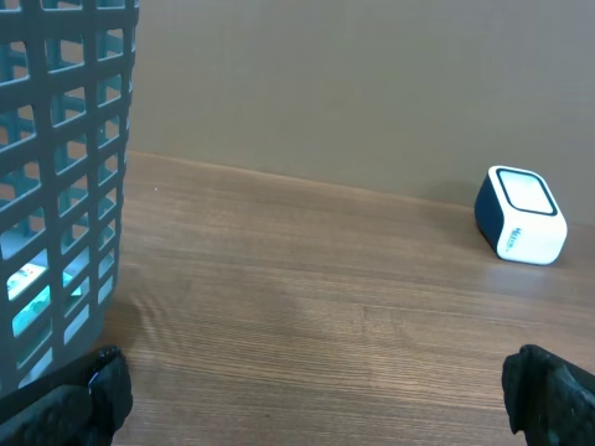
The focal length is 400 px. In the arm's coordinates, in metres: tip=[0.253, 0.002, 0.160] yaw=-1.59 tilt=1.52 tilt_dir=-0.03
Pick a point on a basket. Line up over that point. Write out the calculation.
Basket: at (31, 57)
Spot straight below the gripper: below the picture
Offset right in the picture ~ -0.116 m
Offset up in the picture ~ 0.091 m
Picture right, in the arm's axes = (cos(yaw), sin(yaw)) = (cos(-1.59), sin(-1.59)) = (-0.019, -1.000)
Picture up, in the arm's axes = (-sin(yaw), cos(yaw)) = (1.000, -0.019)
Move = offset right * picture right + offset up * picture up = -0.116 * (-0.019, -1.000) + 0.091 * (1.000, -0.019) = (0.093, 0.114) m
Target = tip + move = (0.253, 0.002) + (0.093, 0.114) = (0.346, 0.116) m
Distance to move = sqrt(0.093**2 + 0.114**2) = 0.147 m
Lined up already (within 0.02 m)? 0.147 >= 0.02, so no
